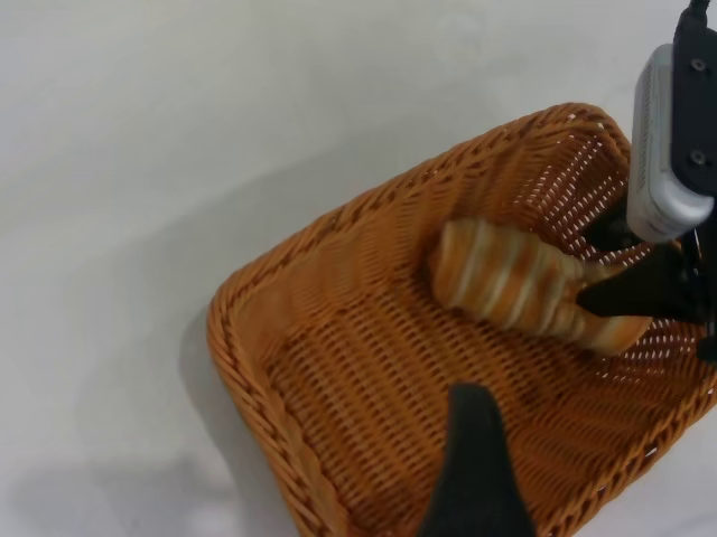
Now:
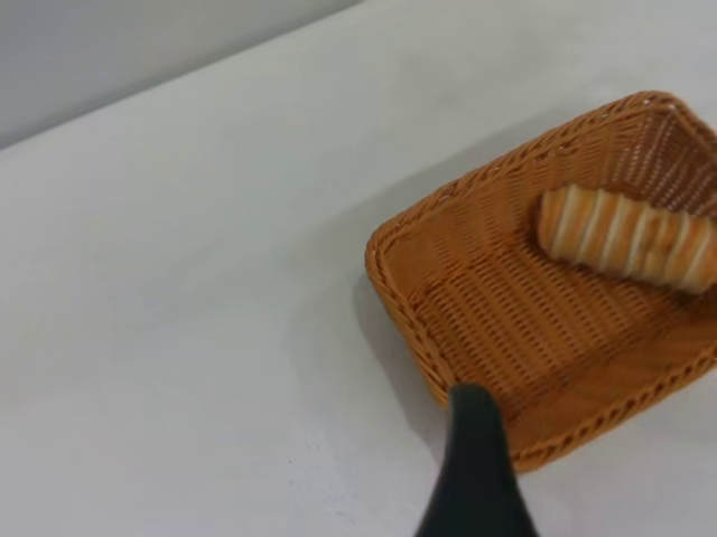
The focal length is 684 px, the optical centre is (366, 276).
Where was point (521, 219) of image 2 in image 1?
[410, 252]
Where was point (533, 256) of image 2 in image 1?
[421, 298]
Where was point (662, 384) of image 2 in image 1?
[590, 498]
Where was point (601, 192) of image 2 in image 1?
[514, 233]
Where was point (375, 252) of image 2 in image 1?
[223, 318]
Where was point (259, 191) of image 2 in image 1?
[37, 185]
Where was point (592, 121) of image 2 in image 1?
[508, 137]
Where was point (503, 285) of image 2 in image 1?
[384, 338]
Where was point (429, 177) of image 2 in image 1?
[290, 179]
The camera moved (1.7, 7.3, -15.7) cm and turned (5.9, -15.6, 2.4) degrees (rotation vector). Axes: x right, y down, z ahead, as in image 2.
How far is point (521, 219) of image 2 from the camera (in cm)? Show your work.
Match in image 1: (410, 252)
Lens distortion: small
With the camera's turn undone = (410, 252) rotated by (-5.9, 15.6, -2.4) degrees = (606, 318)
Shift in y = 318 - 219 = 99 px
Pixels from centre = 318 - 276 = 42 px
Depth = (focal length · move down - pixels from centre · move ahead) / shift = (684 · 7.3 - 42 · (-15.7)) / 99 = (4993.2 - (-659.4)) / 99 = 5652.6 / 99 = 57.1 cm
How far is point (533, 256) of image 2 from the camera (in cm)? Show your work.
Match in image 1: (421, 298)
Lens distortion: small
With the camera's turn undone = (421, 298) rotated by (-5.9, 15.6, -2.4) degrees = (622, 366)
Shift in y = 366 - 256 = 110 px
Pixels from centre = 366 - 276 = 90 px
Depth = (focal length · move down - pixels from centre · move ahead) / shift = (684 · 7.3 - 90 · (-15.7)) / 110 = (4993.2 - (-1413)) / 110 = 6406.2 / 110 = 58.2 cm
